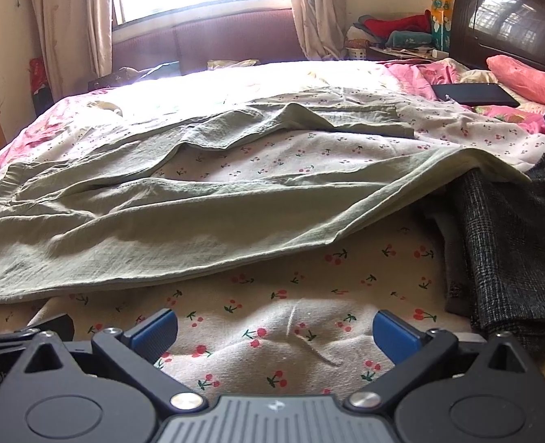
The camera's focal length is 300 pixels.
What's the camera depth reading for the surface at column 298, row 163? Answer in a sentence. The depth is 14.6 inches.
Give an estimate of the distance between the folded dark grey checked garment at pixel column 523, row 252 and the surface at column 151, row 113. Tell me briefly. Approximately 29.3 inches.
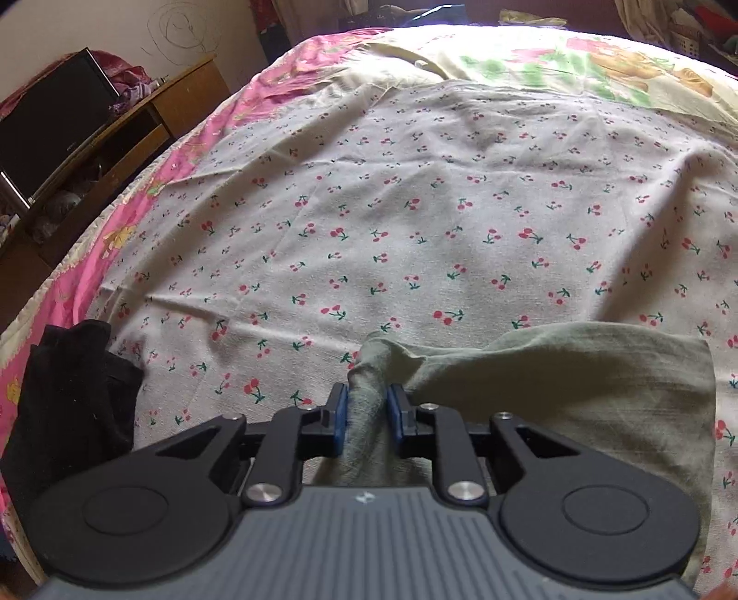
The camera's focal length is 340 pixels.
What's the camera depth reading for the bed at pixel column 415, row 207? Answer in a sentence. The depth is 11.1 inches.
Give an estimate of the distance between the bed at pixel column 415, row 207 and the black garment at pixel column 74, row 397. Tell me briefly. Approximately 13.3 inches.
